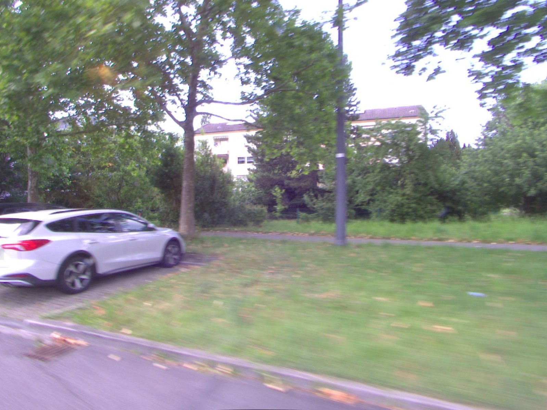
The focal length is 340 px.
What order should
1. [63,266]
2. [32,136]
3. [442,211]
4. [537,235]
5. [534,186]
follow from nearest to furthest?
1. [63,266]
2. [32,136]
3. [537,235]
4. [534,186]
5. [442,211]

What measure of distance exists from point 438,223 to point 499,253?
8.22 metres

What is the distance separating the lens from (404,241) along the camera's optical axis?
14.2m

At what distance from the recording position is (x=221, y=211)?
19213 mm

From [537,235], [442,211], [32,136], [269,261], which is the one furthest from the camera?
[442,211]

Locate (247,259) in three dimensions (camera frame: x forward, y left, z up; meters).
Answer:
(8.36, 0.66, -1.32)

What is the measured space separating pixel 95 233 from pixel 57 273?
1.03m

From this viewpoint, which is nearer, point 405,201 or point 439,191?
point 405,201

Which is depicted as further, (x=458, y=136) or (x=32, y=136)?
(x=458, y=136)

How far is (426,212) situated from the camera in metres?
19.9

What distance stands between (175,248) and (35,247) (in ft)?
11.4

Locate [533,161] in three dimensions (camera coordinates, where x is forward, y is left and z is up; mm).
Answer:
(17815, -13252, 2152)

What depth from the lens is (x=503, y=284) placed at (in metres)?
5.50

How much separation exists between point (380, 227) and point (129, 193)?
18652 mm

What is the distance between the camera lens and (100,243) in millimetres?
6340

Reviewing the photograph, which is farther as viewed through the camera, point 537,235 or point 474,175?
point 474,175

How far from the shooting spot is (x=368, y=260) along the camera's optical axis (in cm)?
843

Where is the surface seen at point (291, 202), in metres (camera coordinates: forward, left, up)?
(29.48, -1.55, 0.22)

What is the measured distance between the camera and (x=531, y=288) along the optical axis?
5.42 meters

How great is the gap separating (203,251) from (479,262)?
727cm

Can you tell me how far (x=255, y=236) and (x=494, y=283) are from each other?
10675 mm

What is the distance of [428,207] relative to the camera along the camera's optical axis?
20.0 meters

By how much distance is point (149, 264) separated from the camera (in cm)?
760
